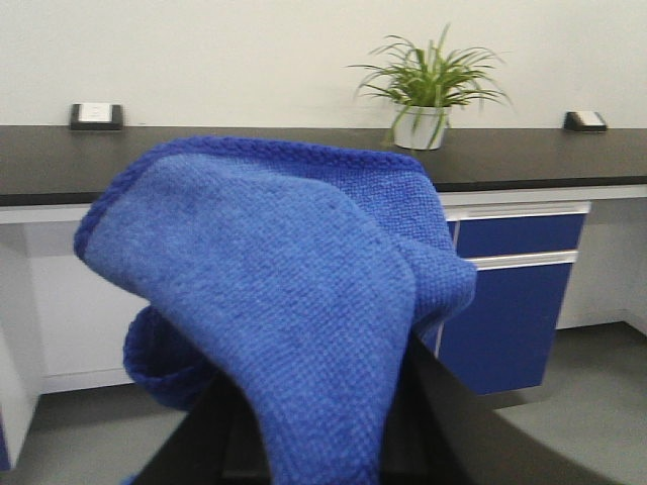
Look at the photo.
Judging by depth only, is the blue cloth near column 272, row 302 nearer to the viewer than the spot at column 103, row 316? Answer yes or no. Yes
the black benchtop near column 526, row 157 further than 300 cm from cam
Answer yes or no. No
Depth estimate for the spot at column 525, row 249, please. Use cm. The spot at column 525, row 249 appears at a camera distance of 139.5 cm.
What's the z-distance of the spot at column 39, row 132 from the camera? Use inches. In this image, the depth of the spot at column 39, row 132 is roughly 58.0 in.
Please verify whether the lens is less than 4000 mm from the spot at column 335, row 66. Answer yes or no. Yes
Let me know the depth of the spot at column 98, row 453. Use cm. The spot at column 98, row 453 is at a depth of 136.2 cm.
